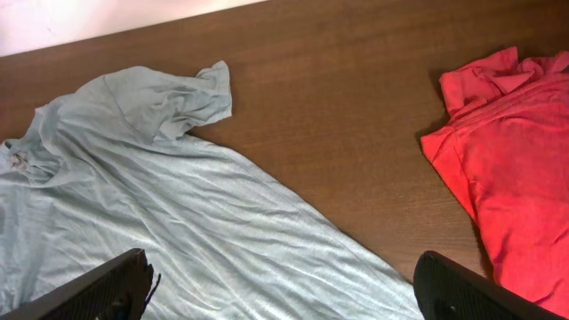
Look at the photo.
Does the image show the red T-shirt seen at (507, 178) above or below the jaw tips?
above
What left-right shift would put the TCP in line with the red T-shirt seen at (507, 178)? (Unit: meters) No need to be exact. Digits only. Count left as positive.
-0.27
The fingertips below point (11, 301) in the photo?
no
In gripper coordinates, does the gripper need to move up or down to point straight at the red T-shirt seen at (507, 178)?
down
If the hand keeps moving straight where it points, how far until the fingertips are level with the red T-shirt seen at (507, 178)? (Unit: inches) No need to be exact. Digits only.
9
